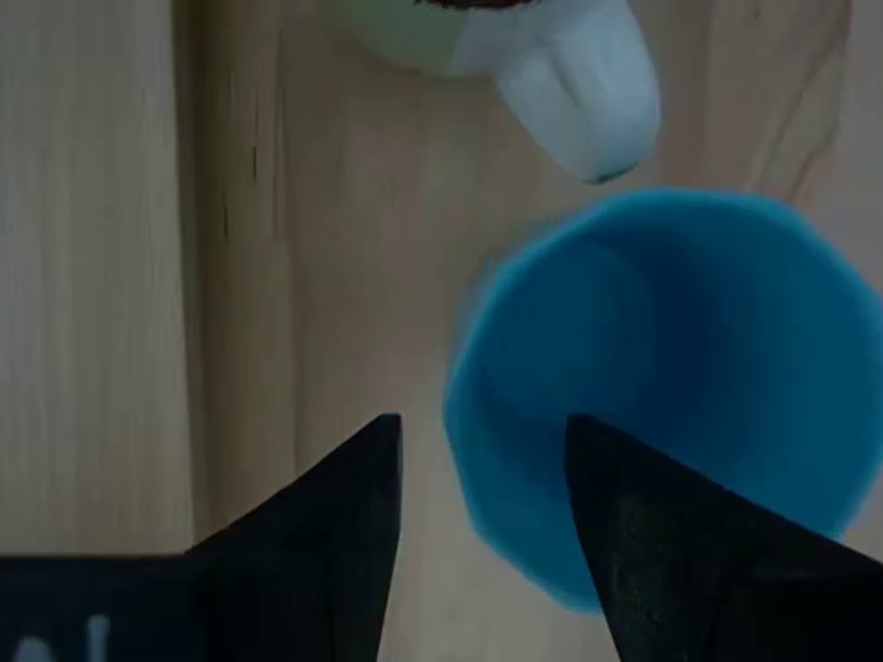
Q: Moving at the same steady speed straight from the camera, which could the gripper reach first, the handle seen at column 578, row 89 or the blue mug?
[1] the blue mug [2] the handle
A: [2] the handle
Q: Using a depth slice that isolates whichever of the blue mug and the handle is nearer, would the slice contain the handle?
[1] yes [2] no
A: [1] yes
Q: If a scanner read this picture from top to bottom, which of the blue mug or the handle would get scanned first?
[1] the handle [2] the blue mug
A: [1] the handle
Q: If the image is split into two equal columns numbered 0 and 1 from the left, which holds the blue mug, column 0 or column 1?
[1] column 0 [2] column 1
A: [2] column 1
